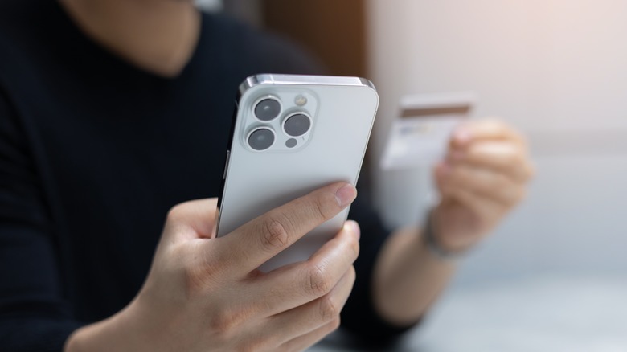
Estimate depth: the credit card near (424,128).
66 centimeters
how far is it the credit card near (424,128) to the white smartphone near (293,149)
24 centimeters
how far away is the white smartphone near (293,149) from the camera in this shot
45 centimeters
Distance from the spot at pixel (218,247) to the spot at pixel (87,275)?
24 centimeters
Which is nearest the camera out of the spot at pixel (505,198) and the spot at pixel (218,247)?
the spot at pixel (218,247)
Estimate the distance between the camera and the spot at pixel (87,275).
65 centimeters
